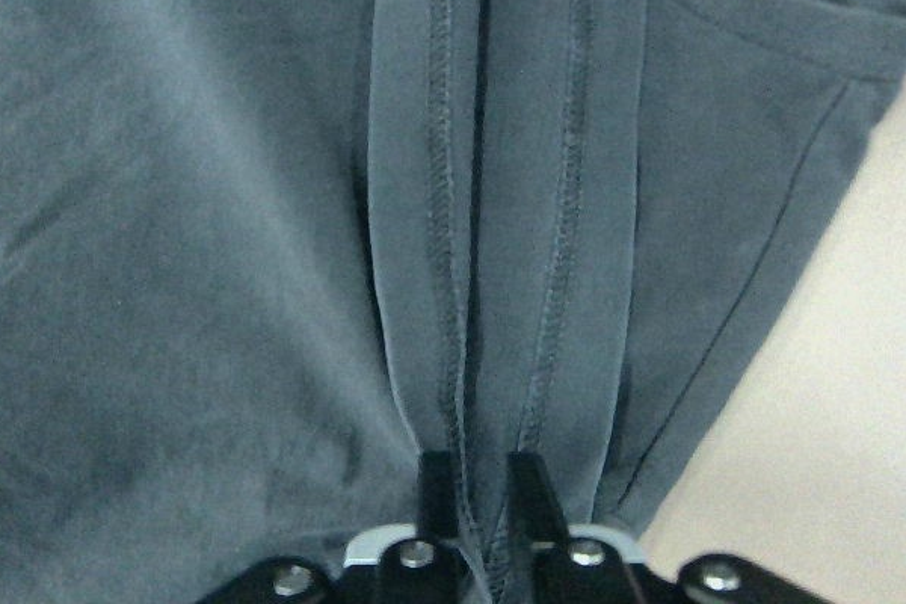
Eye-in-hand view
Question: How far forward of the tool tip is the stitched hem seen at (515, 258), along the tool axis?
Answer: The forward distance from the fingertips along the tool axis to the stitched hem seen at (515, 258) is 5.1 cm.

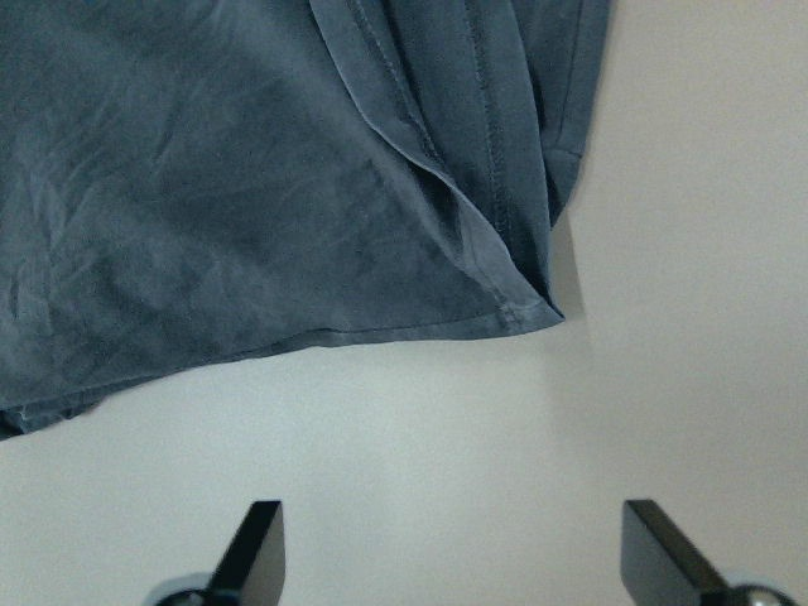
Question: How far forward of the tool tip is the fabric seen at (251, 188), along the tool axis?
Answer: The forward distance from the fingertips along the tool axis to the fabric seen at (251, 188) is 13.3 cm.

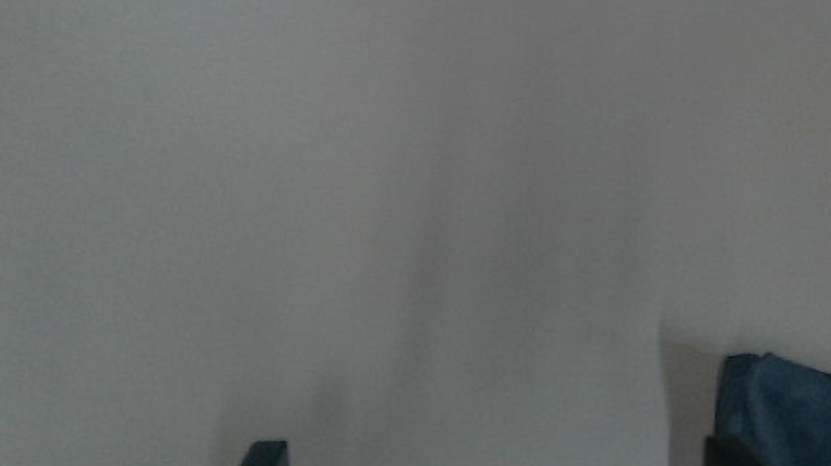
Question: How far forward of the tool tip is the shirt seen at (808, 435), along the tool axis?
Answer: The forward distance from the fingertips along the tool axis to the shirt seen at (808, 435) is 7.2 cm.

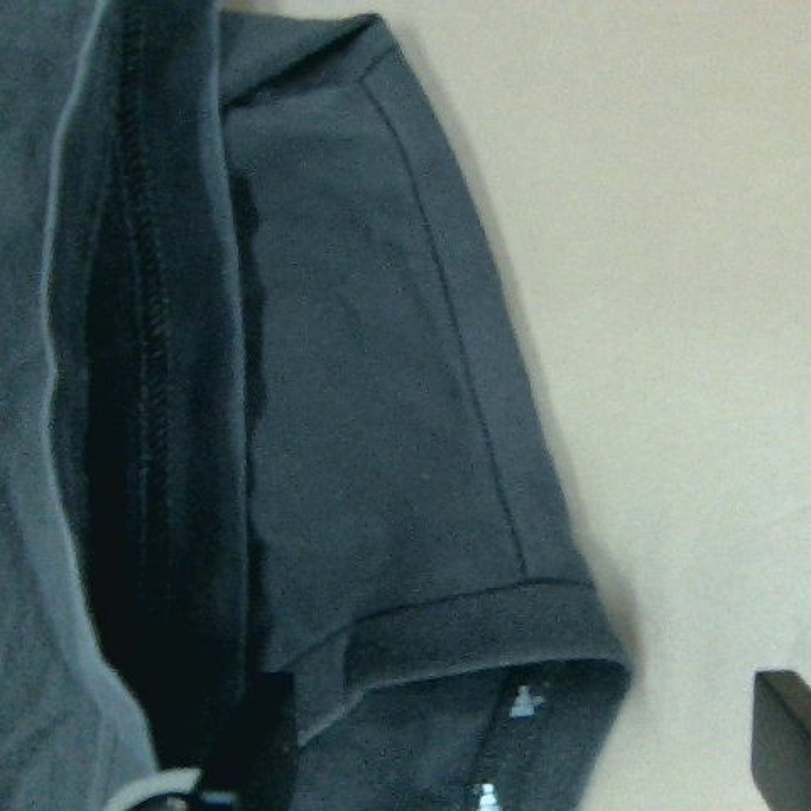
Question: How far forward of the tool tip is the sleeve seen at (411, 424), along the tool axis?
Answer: The forward distance from the fingertips along the tool axis to the sleeve seen at (411, 424) is 6.5 cm.

